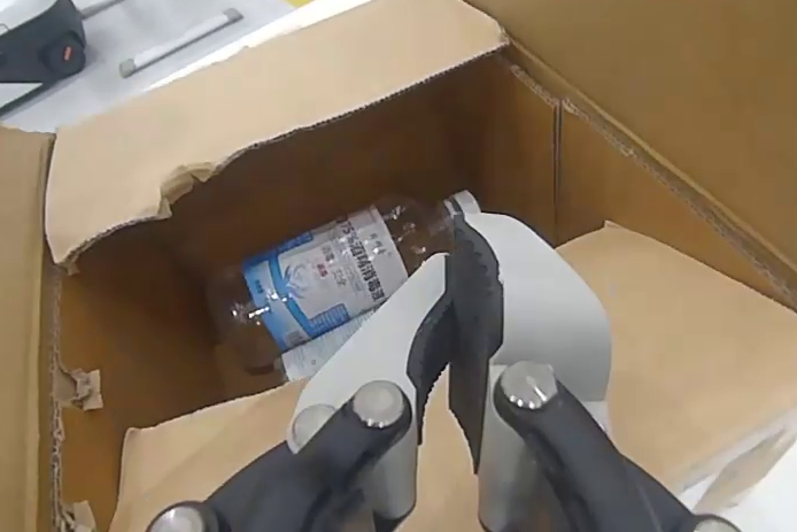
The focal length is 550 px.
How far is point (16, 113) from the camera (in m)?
1.836
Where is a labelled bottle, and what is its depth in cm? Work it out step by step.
Location: (300, 290)
Edge pixels: (221, 334), (464, 192)
Apparent size = sqrt((464 - 221)^2 + (334 - 192)^2) = 281 px
Real size ≈ 17.8 cm
Distance = focal length * real size / apparent size = 550 * 17.8 / 281 = 34.8 cm
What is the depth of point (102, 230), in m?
0.234
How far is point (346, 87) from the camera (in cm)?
26.6
